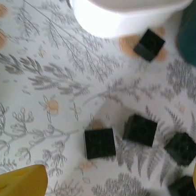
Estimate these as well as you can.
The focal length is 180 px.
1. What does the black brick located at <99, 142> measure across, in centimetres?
3.1 centimetres
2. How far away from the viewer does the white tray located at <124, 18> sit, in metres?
0.191 metres
